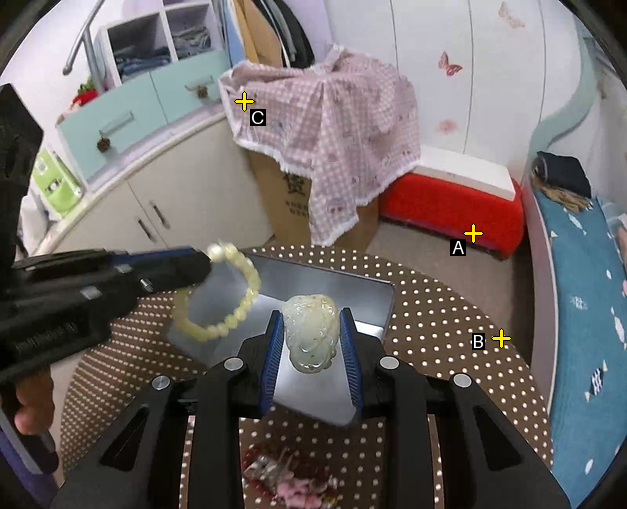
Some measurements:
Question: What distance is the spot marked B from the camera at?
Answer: 162 mm

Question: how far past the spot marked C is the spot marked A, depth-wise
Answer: 284 mm

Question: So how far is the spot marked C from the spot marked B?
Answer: 960 mm

